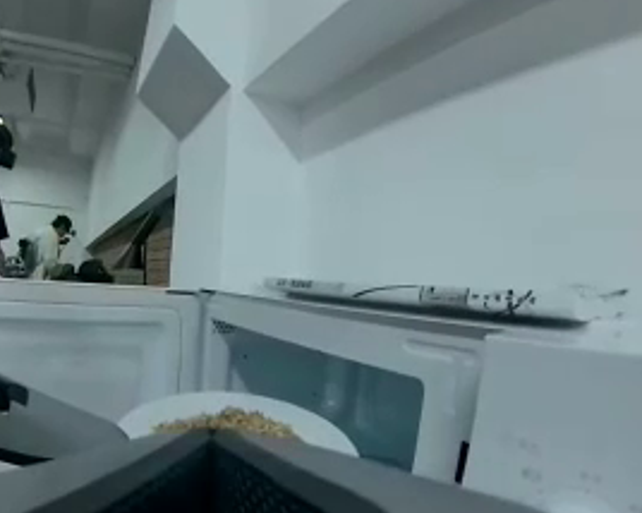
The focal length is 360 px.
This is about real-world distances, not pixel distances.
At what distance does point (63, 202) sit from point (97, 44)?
221.6cm

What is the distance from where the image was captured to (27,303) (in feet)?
0.945

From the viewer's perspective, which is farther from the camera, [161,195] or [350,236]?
[161,195]

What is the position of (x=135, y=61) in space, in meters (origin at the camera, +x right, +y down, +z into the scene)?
(-1.509, -1.710, 2.592)

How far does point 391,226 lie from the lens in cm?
67.3

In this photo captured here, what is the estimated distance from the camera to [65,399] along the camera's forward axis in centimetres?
31.6

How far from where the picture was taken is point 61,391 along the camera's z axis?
1.029 feet

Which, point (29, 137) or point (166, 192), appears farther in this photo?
point (29, 137)

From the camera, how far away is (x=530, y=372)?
0.131 metres

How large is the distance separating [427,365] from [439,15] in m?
0.623

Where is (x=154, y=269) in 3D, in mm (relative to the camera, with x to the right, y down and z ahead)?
(-651, 53, 1320)

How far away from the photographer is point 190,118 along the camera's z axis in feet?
3.214

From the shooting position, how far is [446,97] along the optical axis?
588 millimetres

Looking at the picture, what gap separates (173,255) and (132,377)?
741 millimetres

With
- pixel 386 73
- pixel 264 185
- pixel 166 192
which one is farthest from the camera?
pixel 166 192

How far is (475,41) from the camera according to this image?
0.540 m

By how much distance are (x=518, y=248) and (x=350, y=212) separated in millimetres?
347

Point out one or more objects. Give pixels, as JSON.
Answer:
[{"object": "plate", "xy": [238, 420]}]
